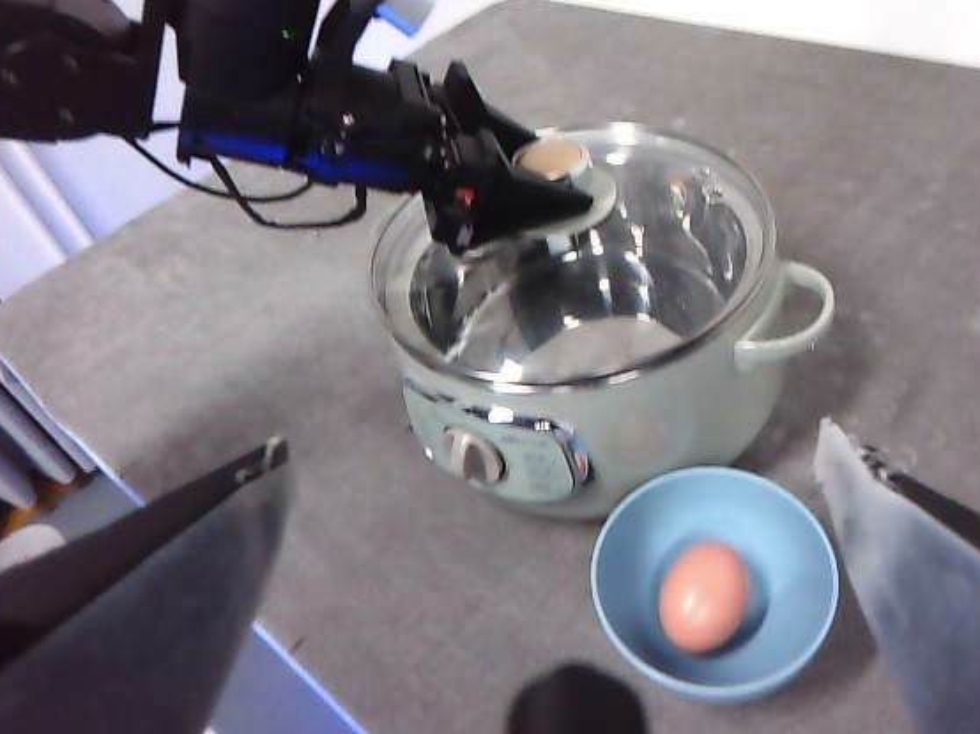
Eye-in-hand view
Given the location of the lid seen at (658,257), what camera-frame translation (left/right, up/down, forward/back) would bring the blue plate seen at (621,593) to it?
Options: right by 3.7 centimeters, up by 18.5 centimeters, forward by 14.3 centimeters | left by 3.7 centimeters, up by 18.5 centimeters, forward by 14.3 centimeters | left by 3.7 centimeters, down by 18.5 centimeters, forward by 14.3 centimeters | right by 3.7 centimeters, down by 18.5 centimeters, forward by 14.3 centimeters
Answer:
right by 3.7 centimeters, up by 18.5 centimeters, forward by 14.3 centimeters
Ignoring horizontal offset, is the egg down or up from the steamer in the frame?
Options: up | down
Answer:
down
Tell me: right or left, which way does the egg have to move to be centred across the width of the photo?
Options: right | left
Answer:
left
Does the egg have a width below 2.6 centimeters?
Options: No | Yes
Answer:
No
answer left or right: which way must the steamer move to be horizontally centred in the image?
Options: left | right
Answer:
left
